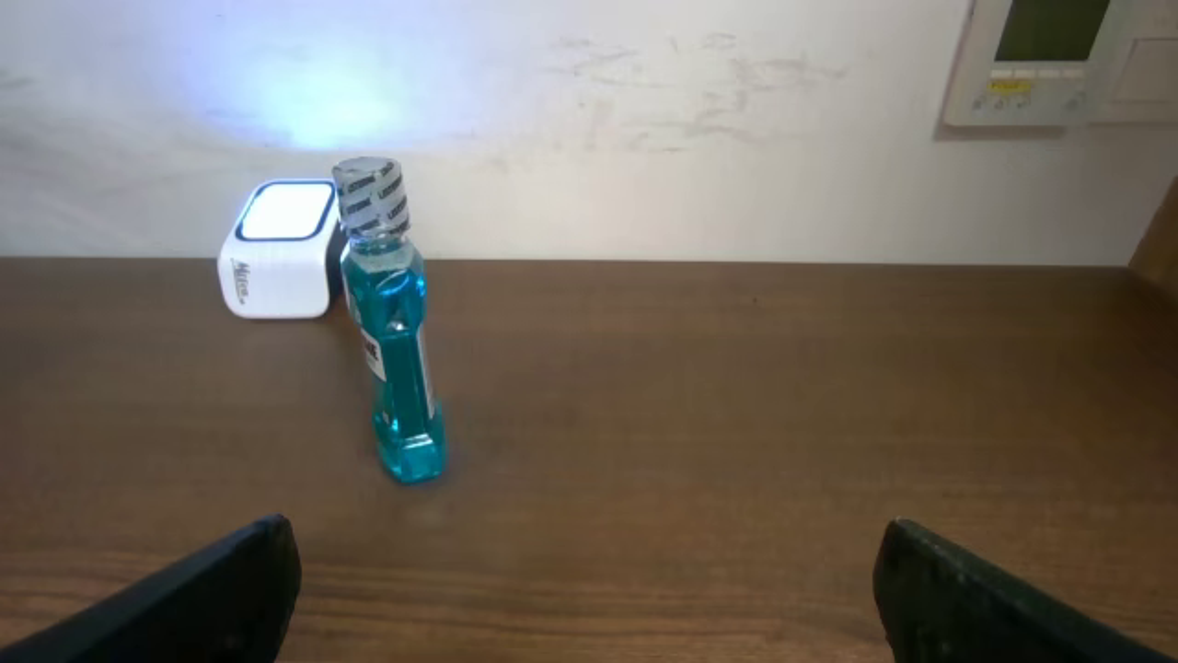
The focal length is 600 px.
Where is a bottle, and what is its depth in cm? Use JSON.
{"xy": [381, 266], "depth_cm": 27.8}
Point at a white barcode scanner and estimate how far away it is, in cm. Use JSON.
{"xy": [284, 242], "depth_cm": 49.7}
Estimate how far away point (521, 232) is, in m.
0.623
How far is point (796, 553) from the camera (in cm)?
29.9
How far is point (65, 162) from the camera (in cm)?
59.9
